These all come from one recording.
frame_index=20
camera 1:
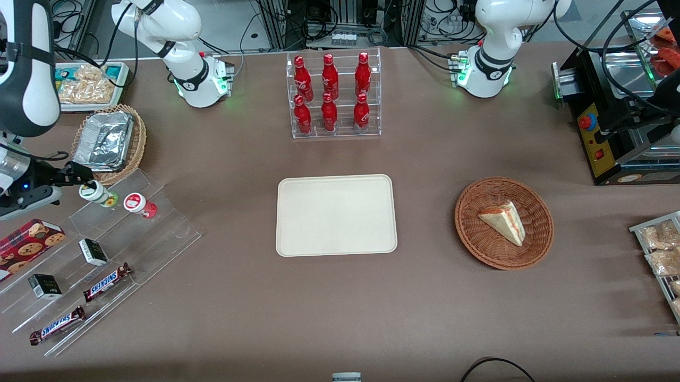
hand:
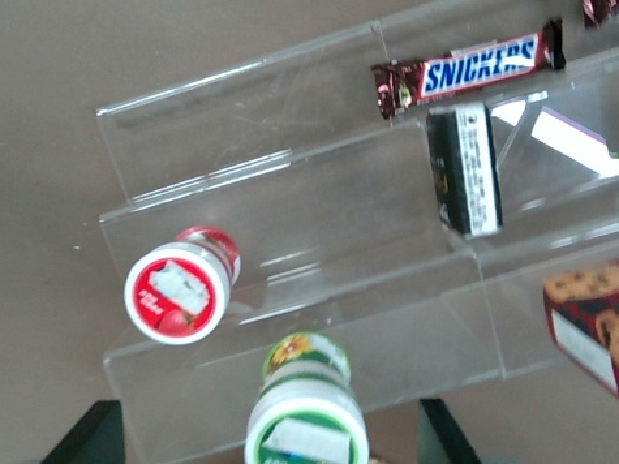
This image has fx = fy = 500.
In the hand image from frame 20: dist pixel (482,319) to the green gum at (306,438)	14 cm
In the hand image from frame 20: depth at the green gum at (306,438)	22 cm
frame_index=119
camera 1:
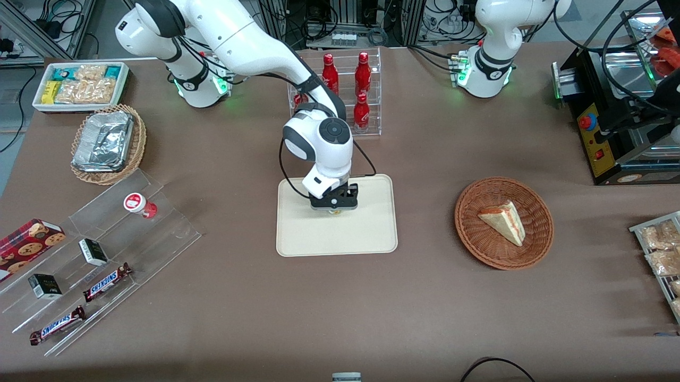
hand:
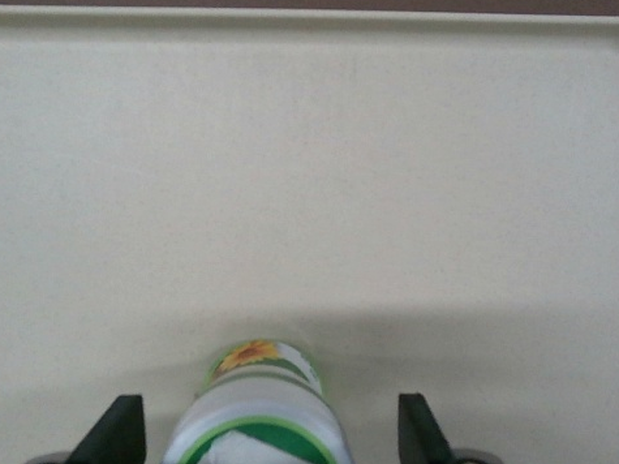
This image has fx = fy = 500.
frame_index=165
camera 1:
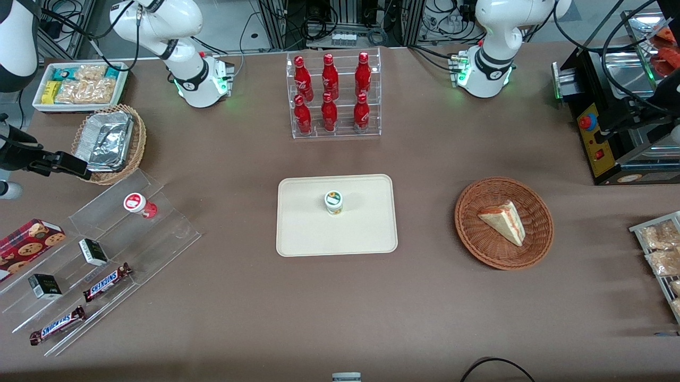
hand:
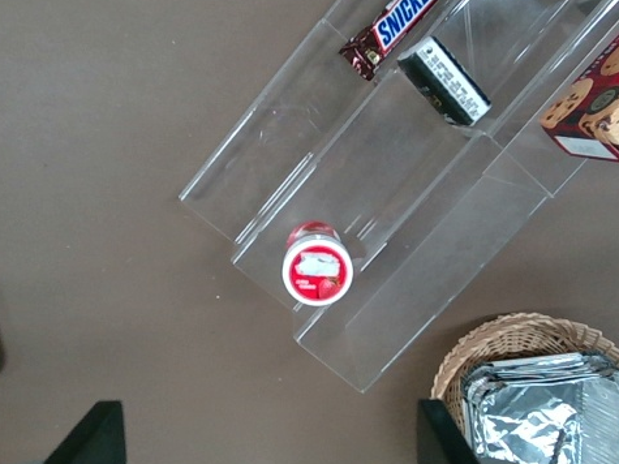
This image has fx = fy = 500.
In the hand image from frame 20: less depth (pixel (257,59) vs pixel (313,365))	pixel (313,365)
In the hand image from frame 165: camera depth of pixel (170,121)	53 cm
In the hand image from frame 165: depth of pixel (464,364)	54 cm
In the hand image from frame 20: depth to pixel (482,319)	30 cm
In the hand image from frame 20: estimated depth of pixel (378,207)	43 cm
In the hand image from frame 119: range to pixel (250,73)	22 cm
